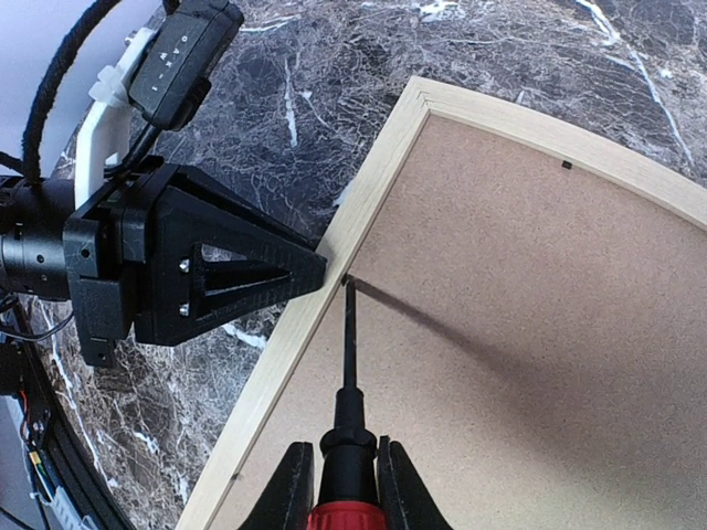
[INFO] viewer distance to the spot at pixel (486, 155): 17 centimeters.
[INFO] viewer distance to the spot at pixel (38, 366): 32 centimeters.
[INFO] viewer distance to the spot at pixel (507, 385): 14 centimeters.
